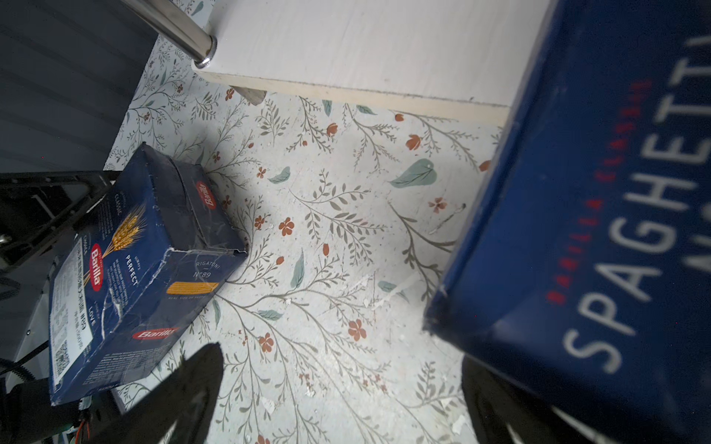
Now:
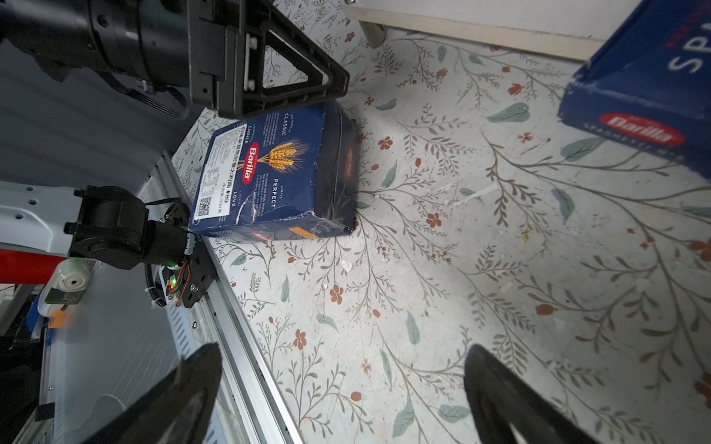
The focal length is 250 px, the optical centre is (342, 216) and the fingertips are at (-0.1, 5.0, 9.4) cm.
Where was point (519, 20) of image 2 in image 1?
[384, 81]
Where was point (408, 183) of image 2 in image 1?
[320, 280]
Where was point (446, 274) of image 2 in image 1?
[385, 410]
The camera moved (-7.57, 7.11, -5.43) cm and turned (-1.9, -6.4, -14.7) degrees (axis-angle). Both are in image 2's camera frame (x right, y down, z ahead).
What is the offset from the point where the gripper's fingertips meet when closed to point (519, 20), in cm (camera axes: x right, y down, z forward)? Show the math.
In image 1: (384, 81)
Lens distortion: small
Corrected for the turn = (384, 81) rotated by (1.9, 6.4, 14.7) degrees = (450, 85)
Shift in x = 450 - 519 = -69 px
Pixels from centre = 450 - 342 = 108 px
Depth = (focal length * move right - pixels from centre * move ahead) / shift = (250 * (-7.57) - 108 * (-5.43)) / (-69) = (-1892.5 - (-586.44)) / (-69) = -1306.06 / (-69) = 18.9 cm
Right of the camera: about 13.5 cm
Down from the camera: about -13.9 cm
Offset = (right, down, depth) - fingertips = (13.5, -13.9, 18.9) - (-0.1, 5.0, 9.4) = (13.6, -18.9, 9.5) cm
Would closing now pinch that exact spot? no
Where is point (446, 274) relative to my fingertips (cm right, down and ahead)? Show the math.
In image 1: (385, 410)
Lens distortion: small
Corrected for the turn = (385, 410) rotated by (1.9, 6.4, 14.7) degrees = (363, 408)
Shift in y = 408 - 274 = 134 px
Pixels from centre = 408 - 216 = 192 px
Depth = (focal length * move down - pixels from centre * move ahead) / shift = (250 * 7.11 - 192 * (-5.43)) / 134 = (1777.5 - (-1042.56)) / 134 = 2820.06 / 134 = 21.0 cm
Right of the camera: about 8.8 cm
Down from the camera: about 4.6 cm
Offset = (right, down, depth) - fingertips = (8.8, 4.6, 21.0) - (-0.1, 5.0, 9.4) = (8.9, -0.4, 11.6) cm
Would closing now pinch that exact spot? no
